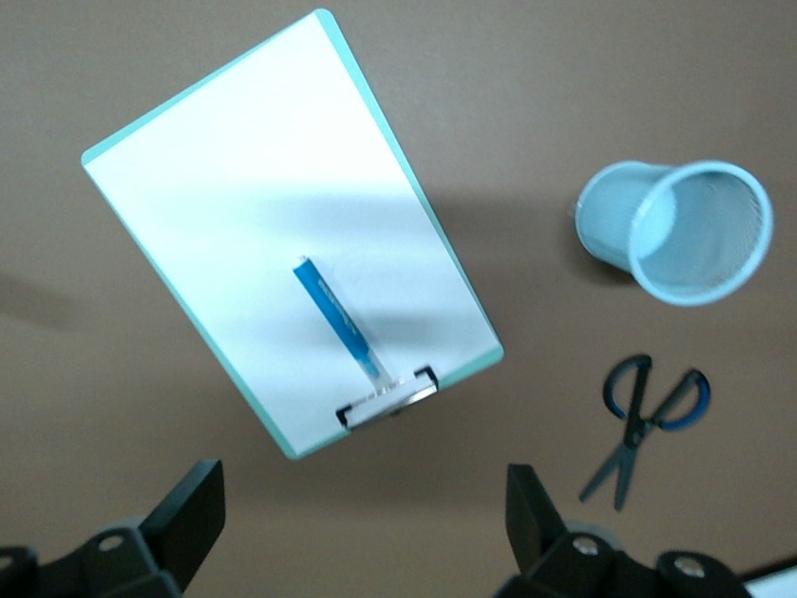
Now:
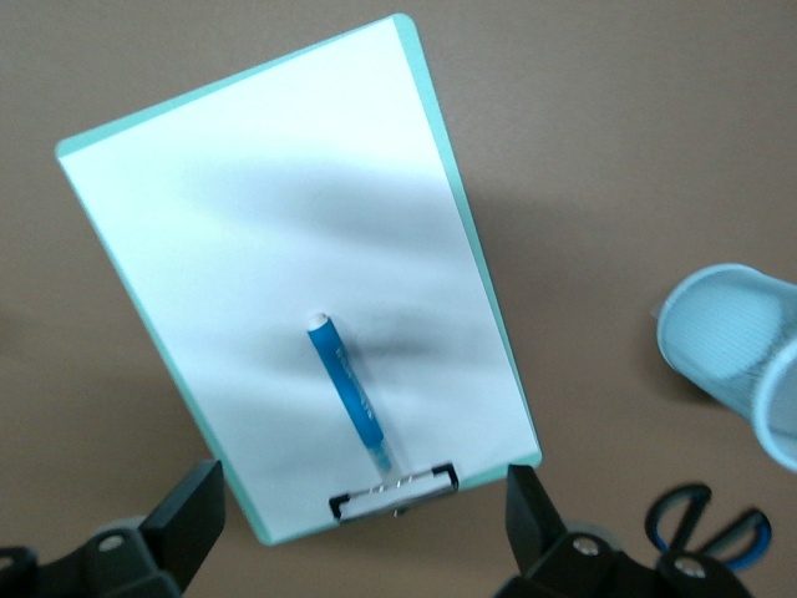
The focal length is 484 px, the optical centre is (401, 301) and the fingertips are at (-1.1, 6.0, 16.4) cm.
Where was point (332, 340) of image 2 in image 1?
[314, 274]
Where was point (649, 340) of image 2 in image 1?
[571, 236]
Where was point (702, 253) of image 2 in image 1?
[600, 157]
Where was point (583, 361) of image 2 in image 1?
[521, 264]
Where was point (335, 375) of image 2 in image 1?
[320, 302]
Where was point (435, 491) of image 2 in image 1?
[420, 390]
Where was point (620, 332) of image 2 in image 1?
[547, 234]
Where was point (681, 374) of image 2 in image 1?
[603, 260]
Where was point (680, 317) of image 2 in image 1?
[591, 213]
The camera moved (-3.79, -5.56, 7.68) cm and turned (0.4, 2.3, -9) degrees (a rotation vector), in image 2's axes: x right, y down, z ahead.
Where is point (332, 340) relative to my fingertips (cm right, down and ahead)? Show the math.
Match in image 1: (314, 274)
Lens distortion: small
Corrected for the turn = (314, 274) rotated by (-0.4, -2.3, 9) degrees = (299, 262)
Parallax in y = 262 - 340 = -78 px
Pixels from centre = 262 - 301 = -39 px
Depth = (focal length × move down - pixels from centre × move ahead) / parallax = (484 × (-5.56) - (-39) × 7.68) / (-78) = (-2691.04 - (-299.52)) / (-78) = -2391.52 / (-78) = 30.7 cm
Right of the camera = (x - centre x) × depth / focal length = (332 - 401) × 30.7 / 484 = -4.4 cm
Down from the camera = (y - centre y) × depth / focal length = (340 - 301) × 30.7 / 484 = 2.5 cm
Offset = (right, down, depth) - fingertips = (-4.4, 2.5, 30.7) - (-1.1, 6.0, 16.4) = (-3.3, -3.5, 14.3) cm
Between the fingers? no
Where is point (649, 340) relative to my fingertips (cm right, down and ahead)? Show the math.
Match in image 1: (571, 236)
Lens distortion: small
Corrected for the turn = (571, 236) rotated by (-0.4, -2.3, 9) degrees = (557, 266)
Parallax in x = 557 - 649 = -92 px
Pixels from centre = 557 - 401 = 156 px
Depth = (focal length × move right - pixels from centre × move ahead) / parallax = (484 × (-3.79) - 156 × 7.68) / (-92) = (-1834.36 - 1198.08) / (-92) = -3032.44 / (-92) = 33.0 cm
Right of the camera ≈ 17.1 cm
Down from the camera ≈ 2.7 cm
Offset = (right, down, depth) - fingertips = (17.1, 2.7, 33.0) - (-1.1, 6.0, 16.4) = (18.2, -3.3, 16.6) cm
Between the fingers? no
